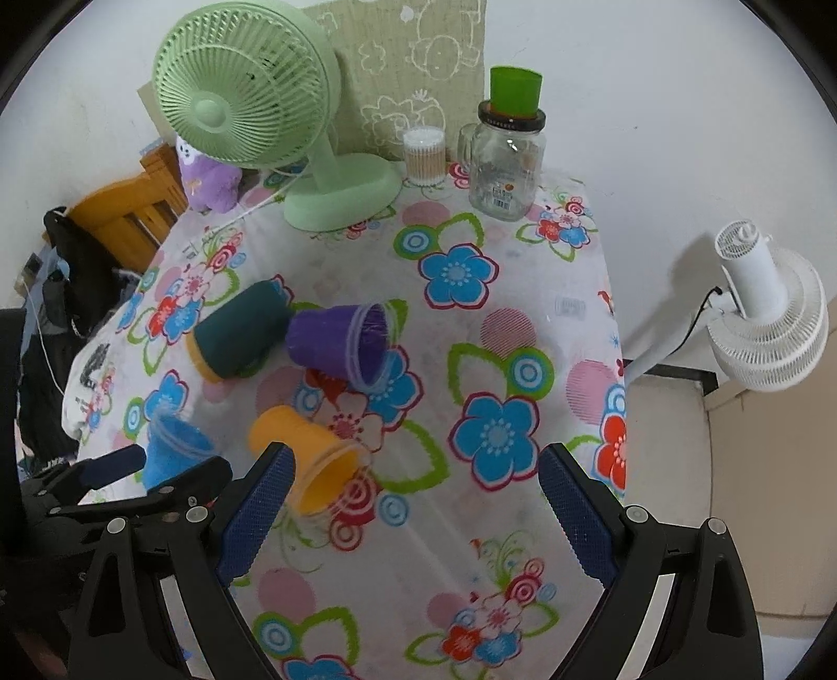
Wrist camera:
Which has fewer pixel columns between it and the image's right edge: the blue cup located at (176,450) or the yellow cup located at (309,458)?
the yellow cup
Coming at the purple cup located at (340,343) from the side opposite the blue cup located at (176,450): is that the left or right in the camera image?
right
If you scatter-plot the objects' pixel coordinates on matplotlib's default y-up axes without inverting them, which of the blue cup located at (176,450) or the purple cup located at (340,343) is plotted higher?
the blue cup
